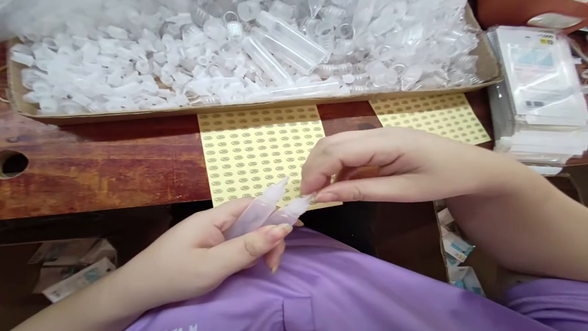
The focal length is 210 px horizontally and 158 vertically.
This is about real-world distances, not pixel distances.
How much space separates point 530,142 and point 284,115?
268 mm

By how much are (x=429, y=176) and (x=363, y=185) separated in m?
0.035

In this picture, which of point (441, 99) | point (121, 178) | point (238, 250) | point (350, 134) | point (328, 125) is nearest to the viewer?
point (238, 250)

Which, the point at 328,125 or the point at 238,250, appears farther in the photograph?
the point at 328,125

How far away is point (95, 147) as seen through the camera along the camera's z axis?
174 mm

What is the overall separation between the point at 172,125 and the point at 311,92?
144 millimetres

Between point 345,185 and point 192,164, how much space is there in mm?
141

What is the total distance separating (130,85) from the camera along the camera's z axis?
0.569 ft

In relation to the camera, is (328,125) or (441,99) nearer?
(328,125)

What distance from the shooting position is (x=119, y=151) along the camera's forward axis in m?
0.179

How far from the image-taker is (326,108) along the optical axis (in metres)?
0.237

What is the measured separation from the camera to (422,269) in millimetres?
462

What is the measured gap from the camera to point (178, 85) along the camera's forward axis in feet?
0.622

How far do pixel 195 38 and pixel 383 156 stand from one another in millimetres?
212

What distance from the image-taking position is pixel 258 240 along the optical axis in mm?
130

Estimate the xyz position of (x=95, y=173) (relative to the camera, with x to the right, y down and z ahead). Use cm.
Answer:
(-17.6, 0.9, 17.0)

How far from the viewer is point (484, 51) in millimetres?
273

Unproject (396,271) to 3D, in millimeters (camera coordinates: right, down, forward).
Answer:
(95, 131, 206)

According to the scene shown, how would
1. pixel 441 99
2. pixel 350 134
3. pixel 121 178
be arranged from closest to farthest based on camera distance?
pixel 350 134 → pixel 121 178 → pixel 441 99

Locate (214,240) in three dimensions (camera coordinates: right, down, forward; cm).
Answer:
(-5.1, 6.3, 12.9)

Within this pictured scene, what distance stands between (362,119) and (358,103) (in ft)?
0.083

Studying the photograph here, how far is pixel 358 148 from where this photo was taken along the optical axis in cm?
12.5
